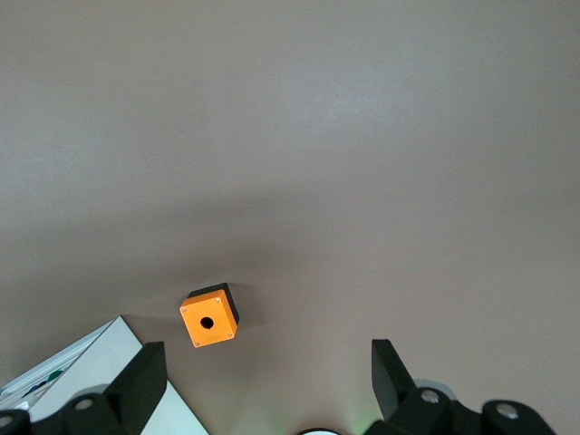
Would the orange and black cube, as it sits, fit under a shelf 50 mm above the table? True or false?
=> False.
